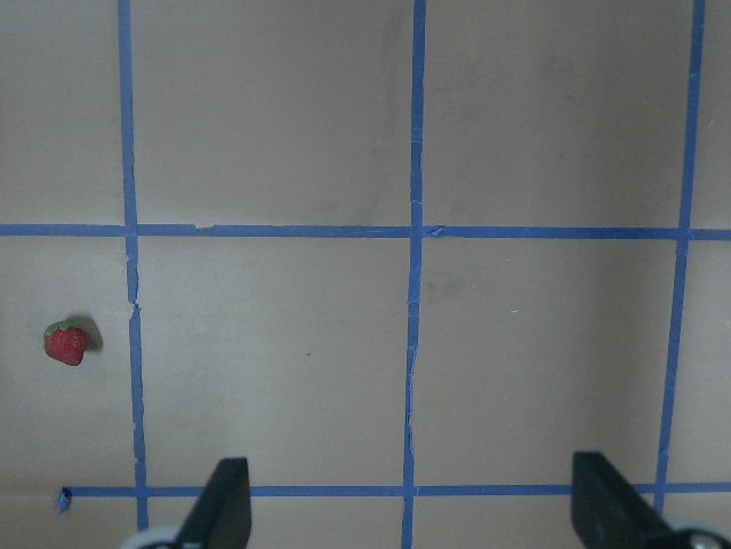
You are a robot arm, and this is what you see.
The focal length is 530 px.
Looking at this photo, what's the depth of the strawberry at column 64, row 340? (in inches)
~17.0 in
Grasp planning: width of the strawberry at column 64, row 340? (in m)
~0.033 m
